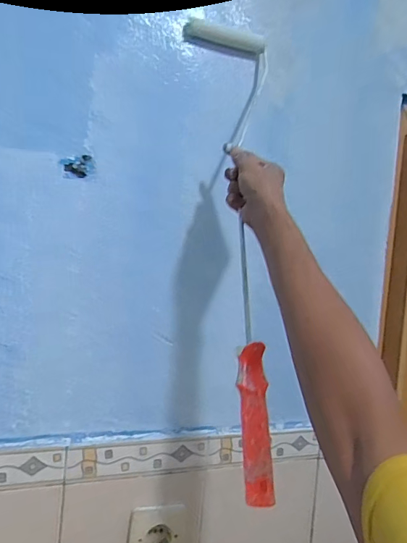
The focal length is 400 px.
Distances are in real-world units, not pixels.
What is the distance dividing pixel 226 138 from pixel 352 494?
1.529ft

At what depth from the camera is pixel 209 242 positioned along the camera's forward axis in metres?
0.588

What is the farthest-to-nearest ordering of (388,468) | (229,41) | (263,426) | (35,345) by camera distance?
1. (229,41)
2. (35,345)
3. (263,426)
4. (388,468)

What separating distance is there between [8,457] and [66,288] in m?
0.220

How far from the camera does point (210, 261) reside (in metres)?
0.592

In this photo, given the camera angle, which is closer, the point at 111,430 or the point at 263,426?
the point at 263,426

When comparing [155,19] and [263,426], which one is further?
[155,19]

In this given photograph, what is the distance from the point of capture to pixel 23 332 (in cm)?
51.1

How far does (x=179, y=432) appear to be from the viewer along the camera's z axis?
58.4 centimetres

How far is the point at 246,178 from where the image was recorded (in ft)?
1.472

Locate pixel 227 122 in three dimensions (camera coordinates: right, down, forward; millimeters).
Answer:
(35, -216, 585)

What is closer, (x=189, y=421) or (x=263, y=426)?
(x=263, y=426)

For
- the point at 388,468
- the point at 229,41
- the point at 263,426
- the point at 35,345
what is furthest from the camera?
the point at 229,41

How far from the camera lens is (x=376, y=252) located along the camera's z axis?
696mm

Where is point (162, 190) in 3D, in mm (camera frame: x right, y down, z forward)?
(-57, -113, 559)

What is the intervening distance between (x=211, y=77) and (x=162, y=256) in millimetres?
266

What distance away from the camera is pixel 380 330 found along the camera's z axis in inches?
27.79

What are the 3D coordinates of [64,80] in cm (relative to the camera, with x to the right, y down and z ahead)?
(-17.6, -24.4, 51.3)

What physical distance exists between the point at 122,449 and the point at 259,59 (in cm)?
58.9

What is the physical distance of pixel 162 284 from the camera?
56.9 cm

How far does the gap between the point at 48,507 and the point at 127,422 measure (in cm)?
17.5

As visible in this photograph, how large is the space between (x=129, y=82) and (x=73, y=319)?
324mm

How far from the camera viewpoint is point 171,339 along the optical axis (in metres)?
0.577
